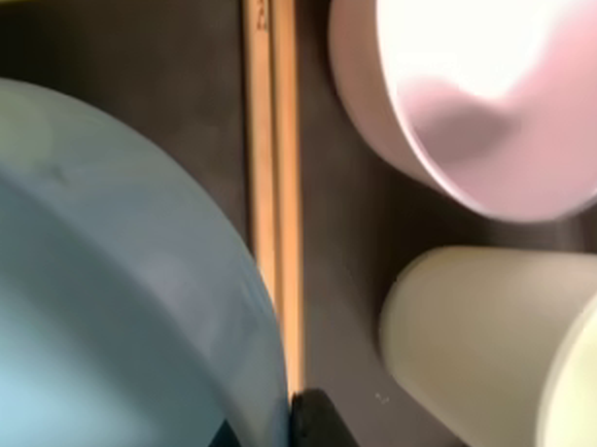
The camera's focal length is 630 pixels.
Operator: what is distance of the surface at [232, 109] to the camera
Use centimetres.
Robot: 19.4 cm.
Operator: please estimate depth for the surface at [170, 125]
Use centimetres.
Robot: 18.6 cm.
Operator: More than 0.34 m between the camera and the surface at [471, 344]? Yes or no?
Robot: No.
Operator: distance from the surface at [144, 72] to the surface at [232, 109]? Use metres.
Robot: 0.029 m.
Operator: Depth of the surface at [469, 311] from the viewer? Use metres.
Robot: 0.190 m.
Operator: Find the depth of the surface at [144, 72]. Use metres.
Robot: 0.180 m.
